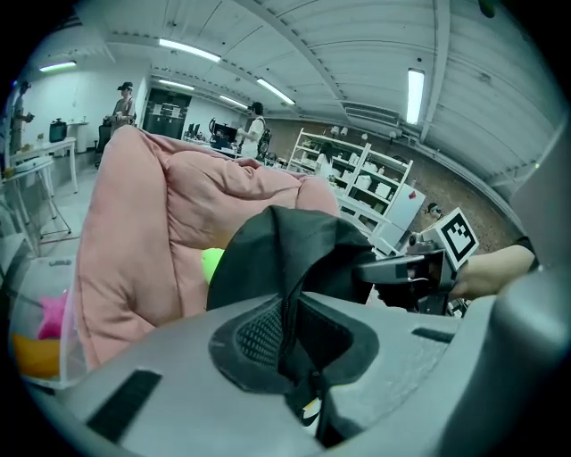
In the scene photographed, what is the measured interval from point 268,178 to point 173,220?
0.831ft

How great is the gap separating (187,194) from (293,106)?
505.8 cm

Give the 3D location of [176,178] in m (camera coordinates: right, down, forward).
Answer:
(-0.224, -0.098, 0.219)

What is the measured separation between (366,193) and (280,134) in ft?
11.528

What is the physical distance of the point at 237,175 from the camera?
0.296 meters

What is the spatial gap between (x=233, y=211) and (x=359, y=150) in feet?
11.538

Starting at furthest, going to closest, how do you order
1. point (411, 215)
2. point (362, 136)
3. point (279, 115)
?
point (279, 115) → point (362, 136) → point (411, 215)

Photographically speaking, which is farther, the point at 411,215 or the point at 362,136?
the point at 362,136

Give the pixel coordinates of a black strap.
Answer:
(291,344)

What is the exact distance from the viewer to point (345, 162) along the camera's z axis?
2.961 metres

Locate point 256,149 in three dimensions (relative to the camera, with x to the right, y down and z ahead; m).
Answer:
(-0.514, -1.311, 2.053)

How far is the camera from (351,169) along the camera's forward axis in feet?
9.869

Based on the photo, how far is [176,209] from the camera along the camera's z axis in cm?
23.1

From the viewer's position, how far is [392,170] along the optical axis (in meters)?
2.469

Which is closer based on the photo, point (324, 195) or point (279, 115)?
point (324, 195)

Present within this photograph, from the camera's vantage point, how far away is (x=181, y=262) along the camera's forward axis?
0.245 metres

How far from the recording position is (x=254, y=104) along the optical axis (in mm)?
1741

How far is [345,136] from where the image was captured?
293.9cm
